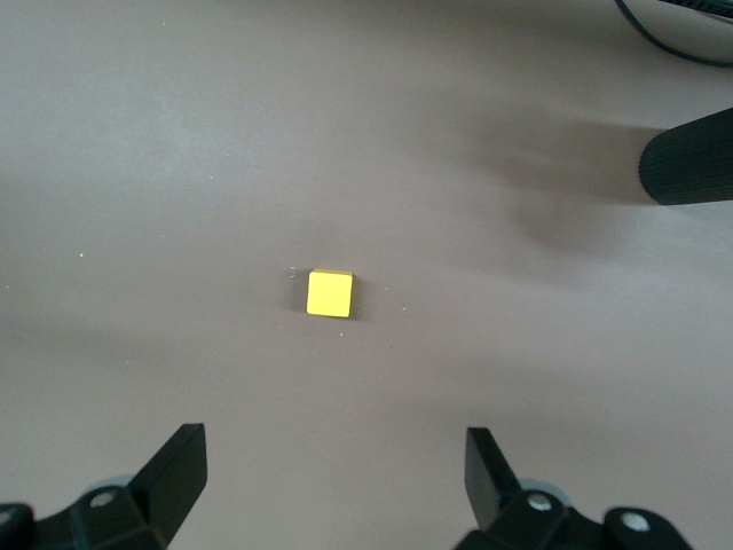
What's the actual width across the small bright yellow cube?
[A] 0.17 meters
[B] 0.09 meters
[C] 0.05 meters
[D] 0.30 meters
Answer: C
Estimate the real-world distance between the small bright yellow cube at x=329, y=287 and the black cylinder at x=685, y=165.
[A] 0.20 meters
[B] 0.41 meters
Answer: B
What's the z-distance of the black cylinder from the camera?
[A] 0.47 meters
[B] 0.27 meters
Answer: A
